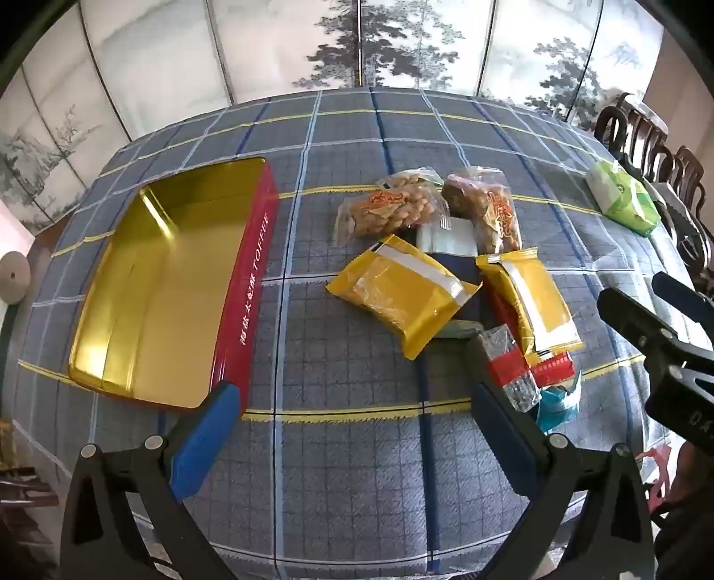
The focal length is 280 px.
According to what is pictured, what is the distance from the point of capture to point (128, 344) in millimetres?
197

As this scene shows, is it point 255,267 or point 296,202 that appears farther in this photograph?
point 296,202

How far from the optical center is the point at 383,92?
0.42m

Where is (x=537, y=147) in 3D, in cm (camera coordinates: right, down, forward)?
(31.4, -27.0, 34.2)

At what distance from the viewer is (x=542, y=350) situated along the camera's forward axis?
0.15 metres

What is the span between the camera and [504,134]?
35.3cm

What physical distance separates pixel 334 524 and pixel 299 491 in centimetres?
3.2

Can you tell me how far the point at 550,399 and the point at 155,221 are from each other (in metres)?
0.43

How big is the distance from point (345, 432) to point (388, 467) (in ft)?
0.12

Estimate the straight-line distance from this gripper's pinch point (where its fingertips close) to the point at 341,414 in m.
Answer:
0.06

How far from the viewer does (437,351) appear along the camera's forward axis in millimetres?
191

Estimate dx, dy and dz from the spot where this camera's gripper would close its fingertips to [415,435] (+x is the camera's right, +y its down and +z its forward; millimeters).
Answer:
(39, 52, 33)

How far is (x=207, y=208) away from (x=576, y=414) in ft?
1.39

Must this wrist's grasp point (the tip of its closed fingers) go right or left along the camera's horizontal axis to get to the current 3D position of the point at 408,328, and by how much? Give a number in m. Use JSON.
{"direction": "right", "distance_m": 0.032}

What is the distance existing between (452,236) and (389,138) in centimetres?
20.1

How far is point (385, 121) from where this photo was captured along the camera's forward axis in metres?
0.35

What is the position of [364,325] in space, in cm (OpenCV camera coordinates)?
(0.6, 1.6, 20.3)

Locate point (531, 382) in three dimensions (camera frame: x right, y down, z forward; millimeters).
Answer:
(113, 51, 146)

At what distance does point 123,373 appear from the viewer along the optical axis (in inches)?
7.24

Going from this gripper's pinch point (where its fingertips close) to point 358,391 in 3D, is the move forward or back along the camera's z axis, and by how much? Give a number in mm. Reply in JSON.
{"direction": "forward", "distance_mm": 50}

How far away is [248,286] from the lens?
19.1 centimetres

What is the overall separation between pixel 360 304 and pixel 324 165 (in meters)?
0.20

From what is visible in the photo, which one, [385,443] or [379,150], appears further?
[379,150]

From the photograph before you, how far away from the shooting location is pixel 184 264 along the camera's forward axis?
0.774 feet

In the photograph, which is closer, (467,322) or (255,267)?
(467,322)

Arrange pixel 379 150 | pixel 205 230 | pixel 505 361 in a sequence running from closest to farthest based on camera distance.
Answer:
pixel 505 361, pixel 205 230, pixel 379 150

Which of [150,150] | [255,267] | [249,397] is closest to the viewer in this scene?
[249,397]
